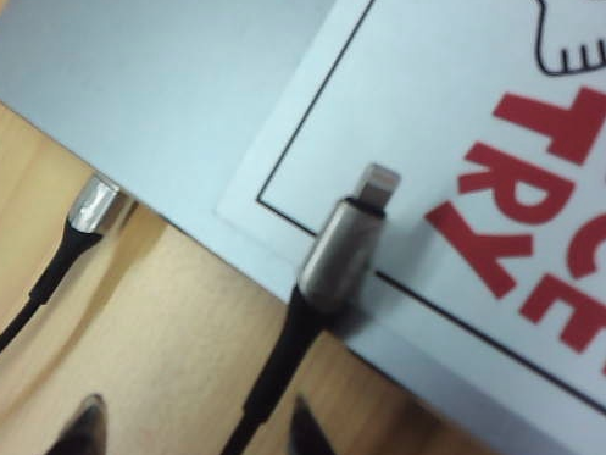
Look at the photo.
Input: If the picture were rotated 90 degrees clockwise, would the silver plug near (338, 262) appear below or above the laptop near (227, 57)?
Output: below
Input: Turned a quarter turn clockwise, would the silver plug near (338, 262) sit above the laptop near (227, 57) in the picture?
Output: no
